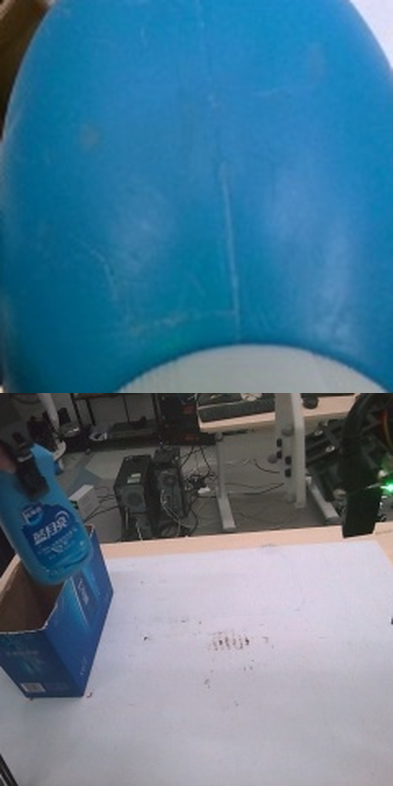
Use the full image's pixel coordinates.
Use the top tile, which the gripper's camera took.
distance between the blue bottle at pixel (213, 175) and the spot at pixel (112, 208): 1.3 centimeters
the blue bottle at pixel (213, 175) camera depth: 6.8 centimeters
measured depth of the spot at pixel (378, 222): 7.2 centimeters
